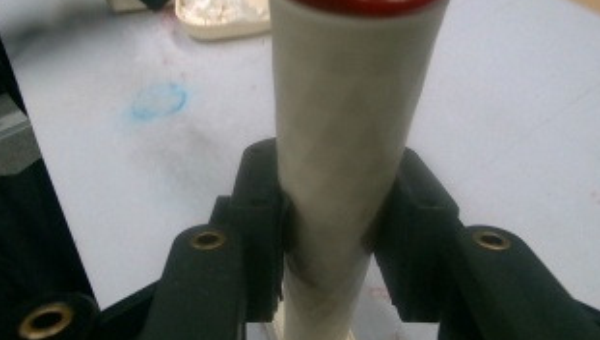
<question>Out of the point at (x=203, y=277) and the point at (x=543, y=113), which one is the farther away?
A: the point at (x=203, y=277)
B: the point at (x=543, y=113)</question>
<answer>B</answer>
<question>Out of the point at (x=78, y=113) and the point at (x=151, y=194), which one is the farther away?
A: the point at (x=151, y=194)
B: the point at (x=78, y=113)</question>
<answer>B</answer>
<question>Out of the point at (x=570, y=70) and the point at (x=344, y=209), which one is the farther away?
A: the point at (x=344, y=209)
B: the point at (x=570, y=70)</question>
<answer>B</answer>
